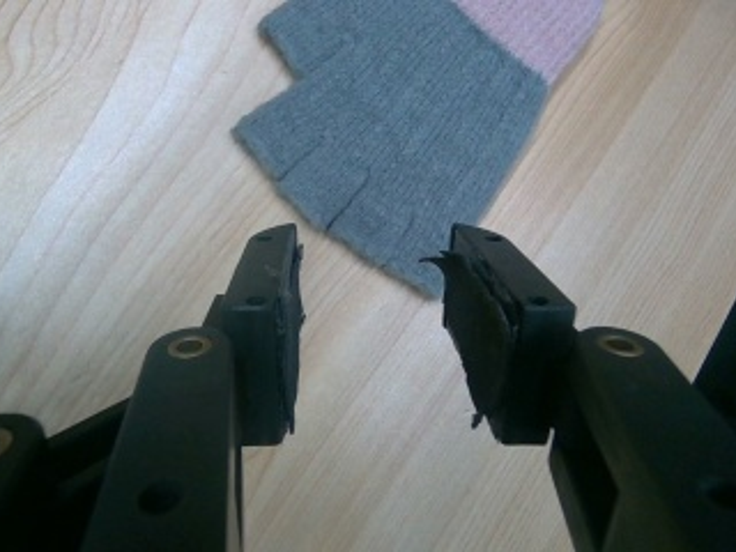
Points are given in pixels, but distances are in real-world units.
pixel (277,348)–pixel (251,389) distance:
0.8 centimeters
excess range of pixel (125,72) relative to pixel (277,348):
9.5 centimeters
pixel (481,72) depth (from camera):
19.6 centimeters
real distance pixel (481,72) to pixel (339,424):
14.3 centimeters
lens-to-pixel (339,424) distance:
17.3 centimeters
